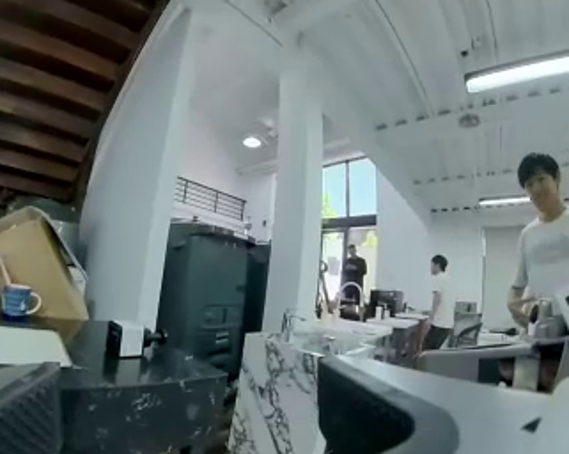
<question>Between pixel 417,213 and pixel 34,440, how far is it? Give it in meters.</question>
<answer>5.64 metres</answer>
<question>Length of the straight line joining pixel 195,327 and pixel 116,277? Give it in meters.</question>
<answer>0.51 metres</answer>
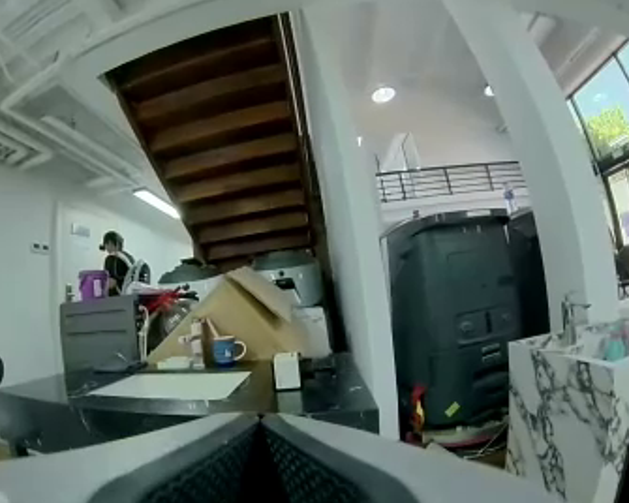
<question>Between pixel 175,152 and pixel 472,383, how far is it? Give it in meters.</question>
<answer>2.48 metres</answer>
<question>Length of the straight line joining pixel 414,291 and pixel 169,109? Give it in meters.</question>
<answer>1.98 metres</answer>
